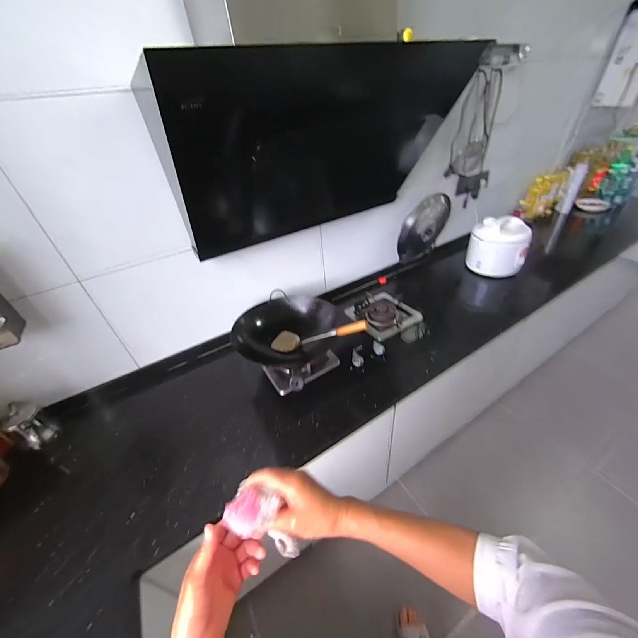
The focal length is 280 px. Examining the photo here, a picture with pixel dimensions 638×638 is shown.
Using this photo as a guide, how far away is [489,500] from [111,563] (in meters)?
1.604

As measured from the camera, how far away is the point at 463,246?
1.496 metres

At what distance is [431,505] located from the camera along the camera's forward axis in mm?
1540

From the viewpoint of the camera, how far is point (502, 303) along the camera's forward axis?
1.548 metres

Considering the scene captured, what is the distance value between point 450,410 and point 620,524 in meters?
0.726

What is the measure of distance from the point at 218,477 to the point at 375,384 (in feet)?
1.730

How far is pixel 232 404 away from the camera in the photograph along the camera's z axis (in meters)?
0.915

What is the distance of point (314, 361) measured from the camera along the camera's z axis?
3.169ft

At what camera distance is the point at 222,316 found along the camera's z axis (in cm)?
118.3

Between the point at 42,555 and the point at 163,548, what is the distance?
281mm

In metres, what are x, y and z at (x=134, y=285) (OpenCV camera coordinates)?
(-0.600, -0.108, 0.913)

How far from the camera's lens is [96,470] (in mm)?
781

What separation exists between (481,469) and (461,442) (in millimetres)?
147

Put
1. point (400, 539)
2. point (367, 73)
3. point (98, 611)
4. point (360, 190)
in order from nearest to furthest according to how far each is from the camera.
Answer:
point (400, 539), point (98, 611), point (367, 73), point (360, 190)

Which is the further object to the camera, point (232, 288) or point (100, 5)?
point (232, 288)

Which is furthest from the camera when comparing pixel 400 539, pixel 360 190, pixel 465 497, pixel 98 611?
pixel 465 497

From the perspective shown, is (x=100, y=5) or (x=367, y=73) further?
(x=367, y=73)

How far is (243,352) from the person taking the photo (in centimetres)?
82.5

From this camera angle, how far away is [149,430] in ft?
2.846

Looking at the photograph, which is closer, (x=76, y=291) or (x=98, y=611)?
(x=98, y=611)

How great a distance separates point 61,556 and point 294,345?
762mm

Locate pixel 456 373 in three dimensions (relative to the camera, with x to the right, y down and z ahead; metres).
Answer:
(0.793, 0.313, 1.612)

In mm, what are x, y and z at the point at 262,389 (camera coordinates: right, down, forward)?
(-192, 240, 947)
